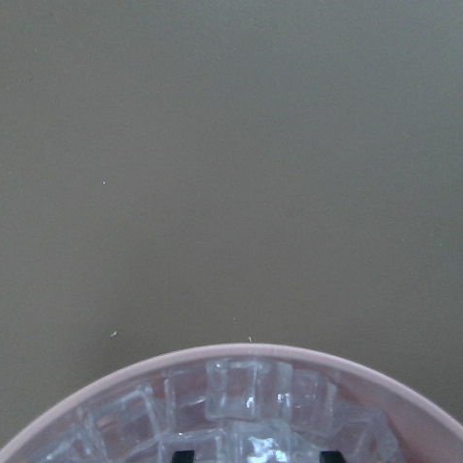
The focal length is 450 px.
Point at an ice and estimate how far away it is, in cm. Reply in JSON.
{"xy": [248, 390], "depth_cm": 15.7}
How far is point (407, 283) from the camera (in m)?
0.239
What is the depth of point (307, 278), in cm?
23.7
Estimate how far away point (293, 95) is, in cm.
25.3
